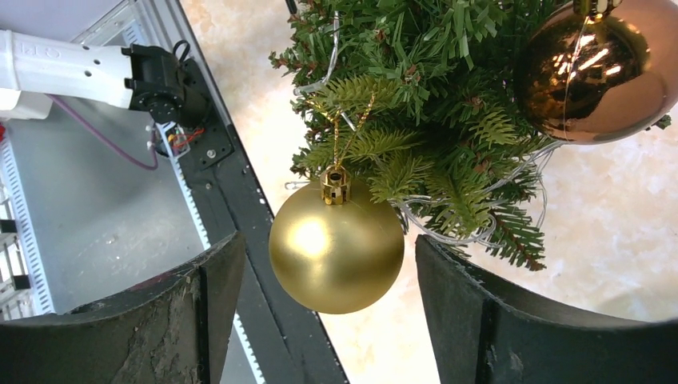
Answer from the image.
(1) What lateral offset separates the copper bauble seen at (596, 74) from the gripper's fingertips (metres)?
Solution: 0.074m to the right, roughly.
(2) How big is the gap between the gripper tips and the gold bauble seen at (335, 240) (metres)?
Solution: I'd put it at 0.022m.
